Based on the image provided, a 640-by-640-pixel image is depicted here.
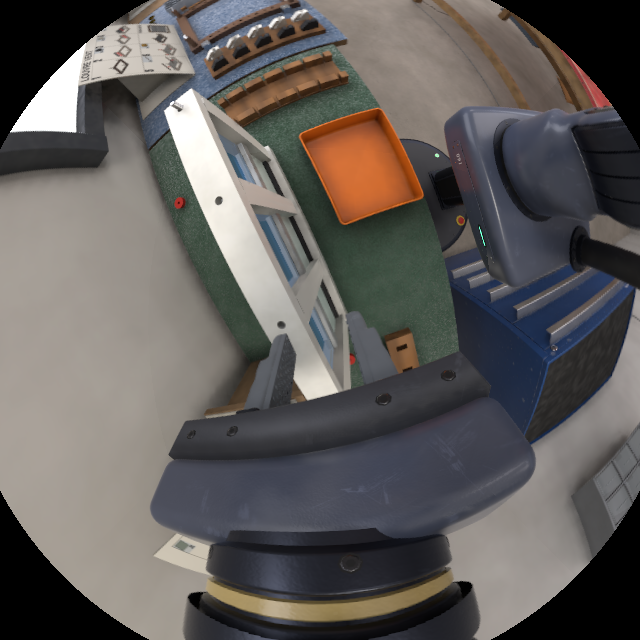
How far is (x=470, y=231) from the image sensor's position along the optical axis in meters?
1.03

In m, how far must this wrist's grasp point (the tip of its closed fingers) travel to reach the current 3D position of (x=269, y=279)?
0.06

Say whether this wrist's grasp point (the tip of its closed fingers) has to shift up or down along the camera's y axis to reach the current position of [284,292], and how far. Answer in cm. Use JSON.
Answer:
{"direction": "up", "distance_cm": 3.3}

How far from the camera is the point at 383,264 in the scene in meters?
0.41

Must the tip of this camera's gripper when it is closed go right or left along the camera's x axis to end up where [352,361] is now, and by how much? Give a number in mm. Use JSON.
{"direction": "right", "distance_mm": 76}

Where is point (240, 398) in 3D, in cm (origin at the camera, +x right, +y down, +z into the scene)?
(-16.3, 16.1, 40.8)

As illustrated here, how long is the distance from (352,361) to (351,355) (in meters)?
0.02

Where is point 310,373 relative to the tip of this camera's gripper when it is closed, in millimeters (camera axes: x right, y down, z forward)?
(-9, 41, 52)

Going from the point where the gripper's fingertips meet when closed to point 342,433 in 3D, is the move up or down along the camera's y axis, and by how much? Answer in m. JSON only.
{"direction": "down", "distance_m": 0.019}

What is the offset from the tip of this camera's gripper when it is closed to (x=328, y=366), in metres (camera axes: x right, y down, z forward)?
(0.009, 0.035, 0.059)

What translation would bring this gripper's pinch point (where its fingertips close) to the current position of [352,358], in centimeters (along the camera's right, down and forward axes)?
(7.5, 7.8, 34.1)

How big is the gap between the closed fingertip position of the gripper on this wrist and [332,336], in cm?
16.9

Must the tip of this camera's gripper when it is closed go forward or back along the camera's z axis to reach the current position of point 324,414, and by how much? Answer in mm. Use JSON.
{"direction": "back", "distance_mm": 96}

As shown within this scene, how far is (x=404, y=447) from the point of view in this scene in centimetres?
4.1

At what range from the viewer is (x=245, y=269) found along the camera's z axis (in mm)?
170

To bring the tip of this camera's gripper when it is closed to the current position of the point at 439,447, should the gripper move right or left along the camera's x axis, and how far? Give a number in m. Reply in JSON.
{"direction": "right", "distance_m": 0.026}

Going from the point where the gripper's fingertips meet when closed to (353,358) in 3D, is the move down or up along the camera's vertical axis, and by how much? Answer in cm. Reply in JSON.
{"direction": "down", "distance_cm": 7.8}

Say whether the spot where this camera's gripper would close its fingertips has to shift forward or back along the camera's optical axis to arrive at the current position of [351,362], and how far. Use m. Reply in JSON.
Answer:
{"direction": "forward", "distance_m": 0.346}
